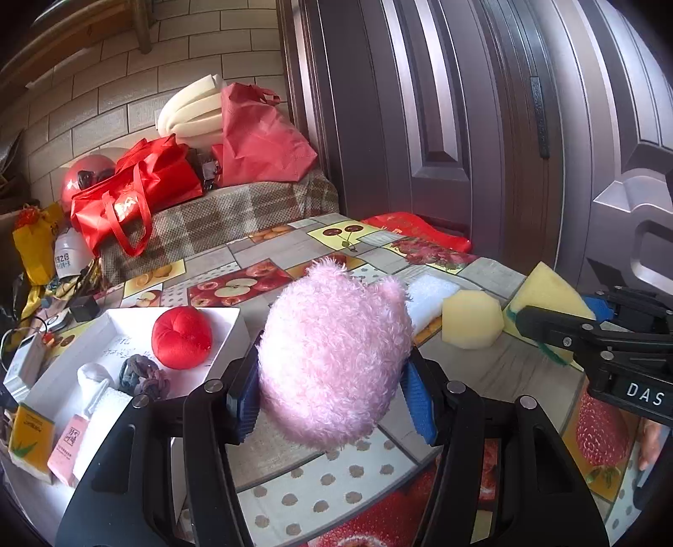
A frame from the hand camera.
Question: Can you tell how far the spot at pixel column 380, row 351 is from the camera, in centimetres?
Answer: 8.6

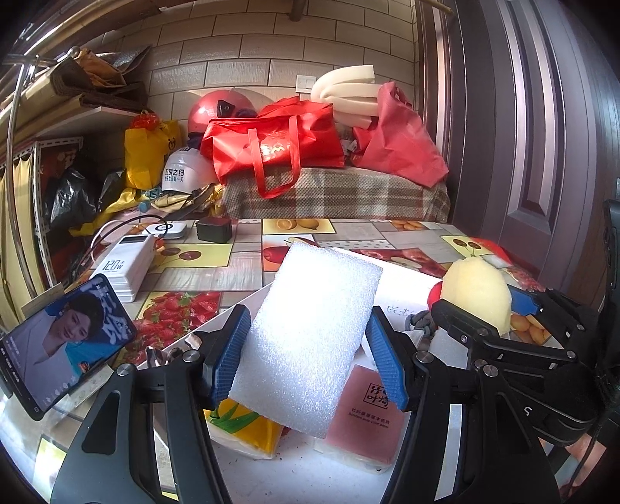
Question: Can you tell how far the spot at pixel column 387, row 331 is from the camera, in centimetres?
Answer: 9.1

